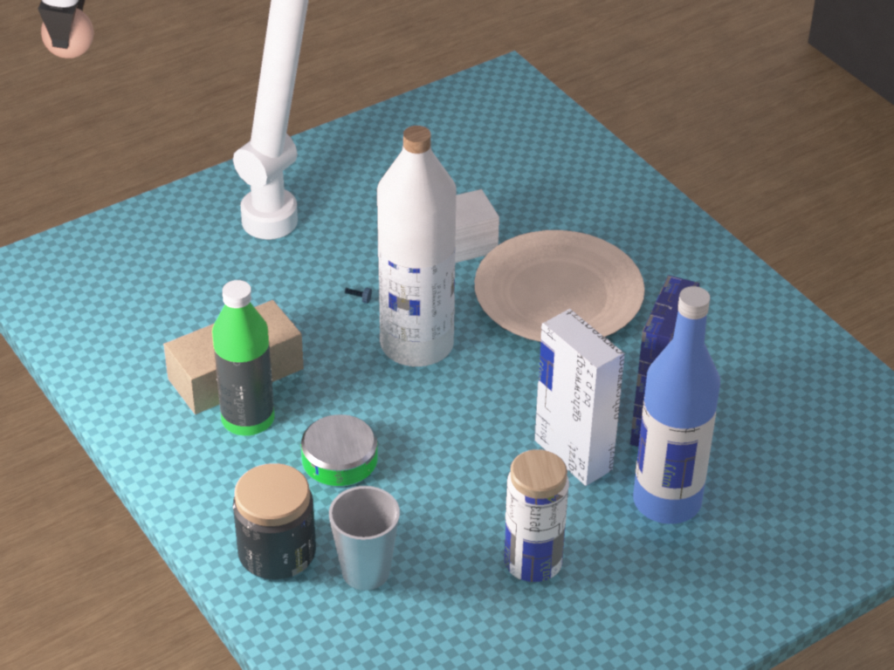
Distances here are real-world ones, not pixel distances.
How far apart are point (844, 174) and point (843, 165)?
26 millimetres

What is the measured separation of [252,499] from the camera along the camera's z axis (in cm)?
196.5

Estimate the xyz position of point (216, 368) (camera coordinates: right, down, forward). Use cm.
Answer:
(-25.8, 3.7, 212.7)

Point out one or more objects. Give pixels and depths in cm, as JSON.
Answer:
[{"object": "jar", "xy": [274, 522], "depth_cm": 195.2}, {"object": "can", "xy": [339, 450], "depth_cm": 210.6}]

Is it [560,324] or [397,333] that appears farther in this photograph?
[397,333]

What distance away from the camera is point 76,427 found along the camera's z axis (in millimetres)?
2183

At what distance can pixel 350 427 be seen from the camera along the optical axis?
2132 millimetres

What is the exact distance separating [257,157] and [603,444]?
1.893 feet

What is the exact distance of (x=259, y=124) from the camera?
90.63 inches

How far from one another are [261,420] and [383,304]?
0.651ft

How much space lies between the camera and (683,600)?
2.003 m

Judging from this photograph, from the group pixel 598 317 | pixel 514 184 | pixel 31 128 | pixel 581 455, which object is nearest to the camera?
pixel 581 455

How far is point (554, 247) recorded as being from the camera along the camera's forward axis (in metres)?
2.396

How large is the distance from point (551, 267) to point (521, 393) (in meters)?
0.223

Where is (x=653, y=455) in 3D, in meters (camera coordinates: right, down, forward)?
(0.219, 0.128, 2.020)

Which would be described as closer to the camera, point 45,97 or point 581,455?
point 581,455

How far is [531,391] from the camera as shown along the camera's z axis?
2.226 m

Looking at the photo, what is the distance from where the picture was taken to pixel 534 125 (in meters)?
2.597
